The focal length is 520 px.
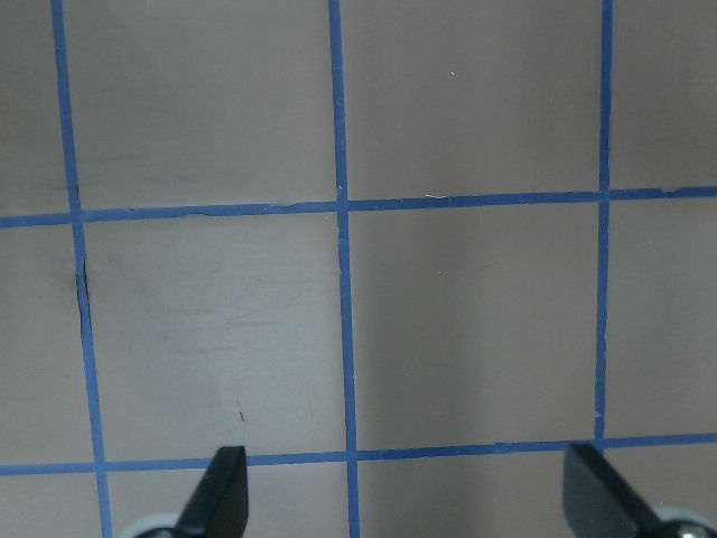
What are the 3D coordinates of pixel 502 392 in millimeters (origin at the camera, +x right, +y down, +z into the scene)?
(133, 119, 495)

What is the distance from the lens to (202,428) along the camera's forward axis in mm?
493

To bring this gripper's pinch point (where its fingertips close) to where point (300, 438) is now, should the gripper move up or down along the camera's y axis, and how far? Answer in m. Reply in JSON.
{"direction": "down", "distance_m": 0.105}

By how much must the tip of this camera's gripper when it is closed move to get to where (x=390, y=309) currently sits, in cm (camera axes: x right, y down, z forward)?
(1.3, -1.9, 32.4)

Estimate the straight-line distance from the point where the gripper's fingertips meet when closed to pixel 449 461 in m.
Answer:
0.37

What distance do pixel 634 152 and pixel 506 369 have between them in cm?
23.1

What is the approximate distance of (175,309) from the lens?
1.574 ft

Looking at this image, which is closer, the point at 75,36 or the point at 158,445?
the point at 75,36

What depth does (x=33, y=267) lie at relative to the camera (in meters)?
0.47

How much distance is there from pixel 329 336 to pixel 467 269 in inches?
5.63

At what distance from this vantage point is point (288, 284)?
1.573 feet

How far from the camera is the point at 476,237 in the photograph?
18.84 inches

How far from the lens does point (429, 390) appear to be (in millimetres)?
494

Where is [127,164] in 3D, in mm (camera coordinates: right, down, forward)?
(-212, -93, 464)

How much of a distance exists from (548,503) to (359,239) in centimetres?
32.0

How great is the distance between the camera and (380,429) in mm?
497

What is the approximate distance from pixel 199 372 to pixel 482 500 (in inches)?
11.80

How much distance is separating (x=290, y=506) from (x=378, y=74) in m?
0.41

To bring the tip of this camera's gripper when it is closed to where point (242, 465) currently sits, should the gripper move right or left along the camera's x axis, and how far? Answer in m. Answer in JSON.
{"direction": "left", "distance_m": 0.045}

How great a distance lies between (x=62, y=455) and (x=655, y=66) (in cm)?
65.9

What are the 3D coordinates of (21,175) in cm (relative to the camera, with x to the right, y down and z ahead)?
(-30.6, -8.3, 46.3)

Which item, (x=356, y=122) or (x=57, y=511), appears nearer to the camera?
(x=356, y=122)

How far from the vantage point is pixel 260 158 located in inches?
18.37

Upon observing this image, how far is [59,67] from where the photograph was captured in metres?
0.45
